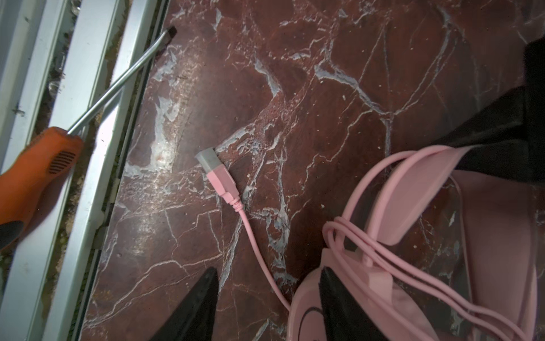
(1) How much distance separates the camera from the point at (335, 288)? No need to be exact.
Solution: 8 cm
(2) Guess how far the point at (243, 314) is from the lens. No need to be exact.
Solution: 16 cm
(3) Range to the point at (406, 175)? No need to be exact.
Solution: 14 cm
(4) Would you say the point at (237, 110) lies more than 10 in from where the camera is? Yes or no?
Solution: No
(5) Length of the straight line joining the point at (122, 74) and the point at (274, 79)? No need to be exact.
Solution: 11 cm
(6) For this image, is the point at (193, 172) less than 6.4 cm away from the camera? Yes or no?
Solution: No
